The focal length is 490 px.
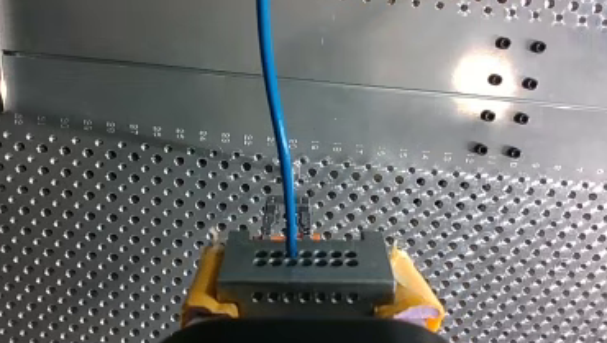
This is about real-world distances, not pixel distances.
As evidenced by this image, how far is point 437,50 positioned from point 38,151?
0.357 m

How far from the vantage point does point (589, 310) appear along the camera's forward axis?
49.1 centimetres

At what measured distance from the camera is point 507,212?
462mm

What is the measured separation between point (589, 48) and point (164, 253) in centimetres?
41.7

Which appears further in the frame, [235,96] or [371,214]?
[371,214]

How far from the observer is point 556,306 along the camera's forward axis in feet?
1.604

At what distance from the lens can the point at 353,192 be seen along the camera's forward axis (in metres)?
0.454

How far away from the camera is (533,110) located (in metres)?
0.438

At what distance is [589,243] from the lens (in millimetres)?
472

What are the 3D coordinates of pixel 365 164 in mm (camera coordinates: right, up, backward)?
(56, 6, -448)

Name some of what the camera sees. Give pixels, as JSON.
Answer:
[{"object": "blue cable", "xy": [274, 122]}, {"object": "grey connector", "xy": [307, 268]}]

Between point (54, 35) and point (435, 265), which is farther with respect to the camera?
point (435, 265)

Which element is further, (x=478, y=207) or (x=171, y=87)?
(x=478, y=207)

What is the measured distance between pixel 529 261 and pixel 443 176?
0.123m

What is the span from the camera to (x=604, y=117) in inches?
17.34

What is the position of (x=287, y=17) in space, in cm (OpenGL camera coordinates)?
(-1.3, 12.7, -41.3)

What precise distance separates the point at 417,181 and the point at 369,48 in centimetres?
12.8

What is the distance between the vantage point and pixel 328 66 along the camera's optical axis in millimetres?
424
